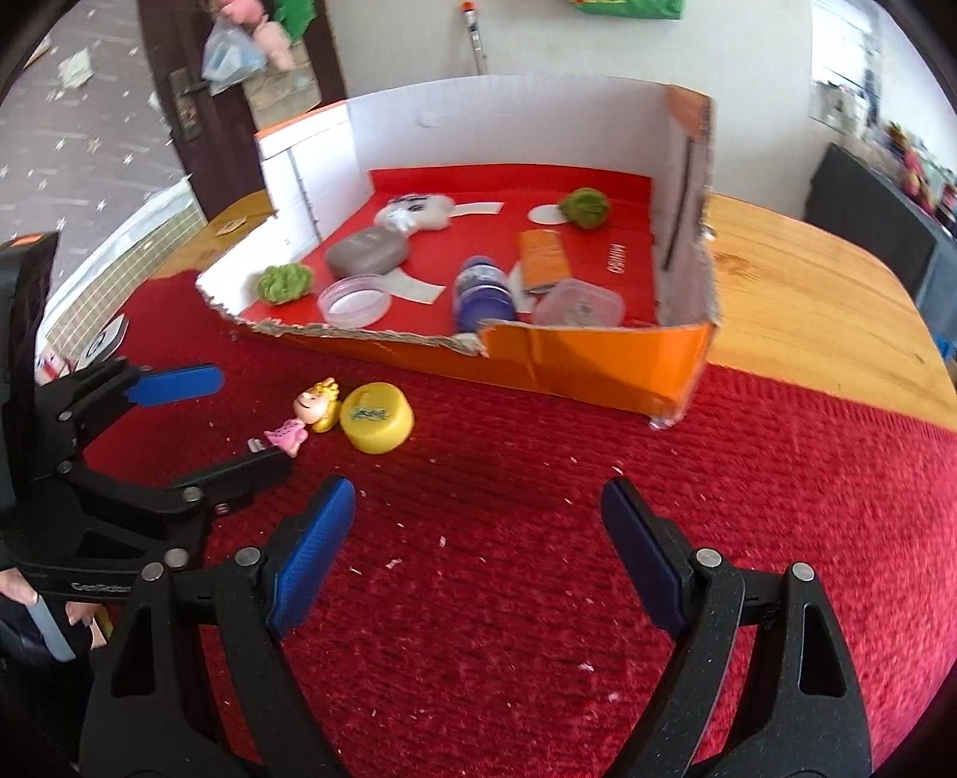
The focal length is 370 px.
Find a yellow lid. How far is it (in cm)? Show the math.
Location: (377, 419)
Edges: (347, 436), (406, 399)
Apparent size = sqrt((406 - 347)^2 + (436 - 399)^2) = 70 px
Real size ≈ 2.9 cm
Depth = focal length * real size / apparent size = 370 * 2.9 / 70 = 15.3 cm
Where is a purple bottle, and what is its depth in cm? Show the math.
Location: (479, 292)
Edges: (453, 300), (507, 285)
Apparent size = sqrt((507 - 453)^2 + (300 - 285)^2) = 56 px
Real size ≈ 2.5 cm
Depth = focal length * real size / apparent size = 370 * 2.5 / 56 = 16.5 cm
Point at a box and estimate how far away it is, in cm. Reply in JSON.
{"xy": [513, 133], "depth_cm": 22.1}
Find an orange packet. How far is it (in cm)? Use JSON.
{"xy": [543, 258], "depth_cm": 19.9}
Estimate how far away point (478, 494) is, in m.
0.134
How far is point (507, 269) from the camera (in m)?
0.205
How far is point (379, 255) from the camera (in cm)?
20.4
